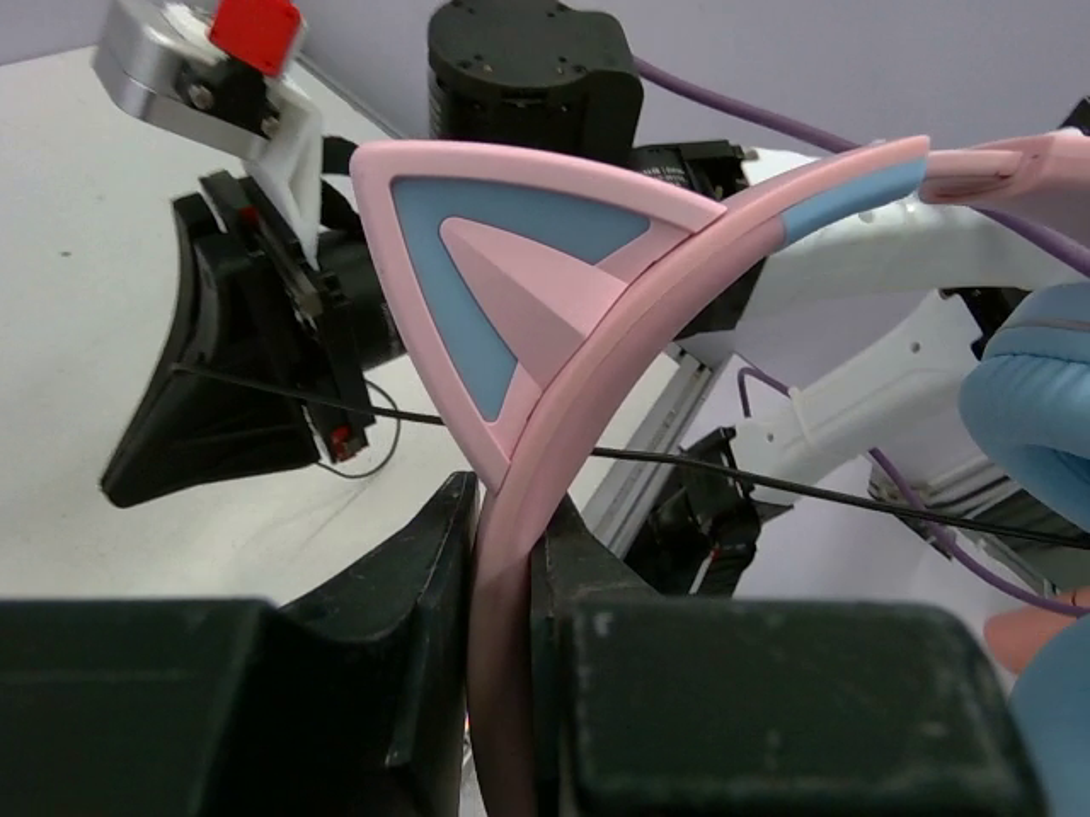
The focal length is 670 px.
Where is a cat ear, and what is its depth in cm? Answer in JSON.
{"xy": [504, 247], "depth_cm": 9.7}
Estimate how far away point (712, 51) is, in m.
0.638
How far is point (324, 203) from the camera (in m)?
0.236
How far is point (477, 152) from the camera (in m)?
0.093
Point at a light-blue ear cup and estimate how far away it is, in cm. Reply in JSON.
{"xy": [1027, 392], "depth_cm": 12.5}
